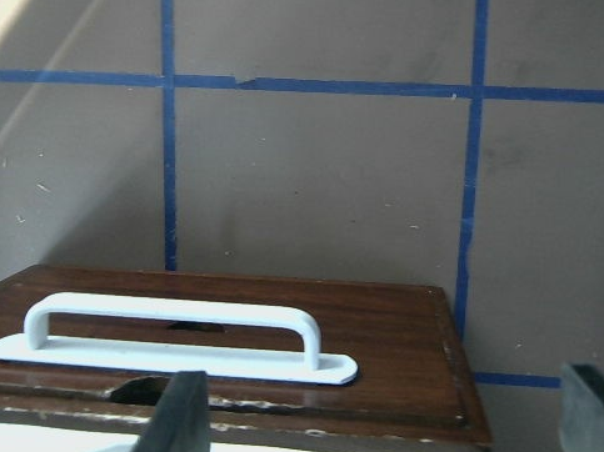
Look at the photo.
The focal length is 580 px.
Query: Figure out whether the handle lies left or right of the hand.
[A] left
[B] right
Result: A
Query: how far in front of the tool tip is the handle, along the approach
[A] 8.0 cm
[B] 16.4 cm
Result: B
